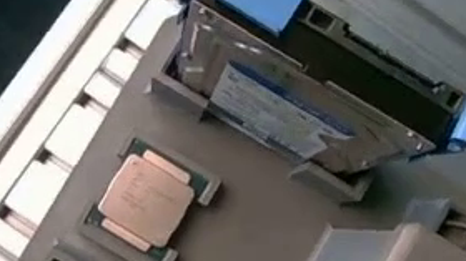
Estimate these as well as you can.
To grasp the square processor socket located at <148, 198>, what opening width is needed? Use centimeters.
4 cm, roughly.
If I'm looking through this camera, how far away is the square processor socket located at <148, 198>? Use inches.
Around 14 in.
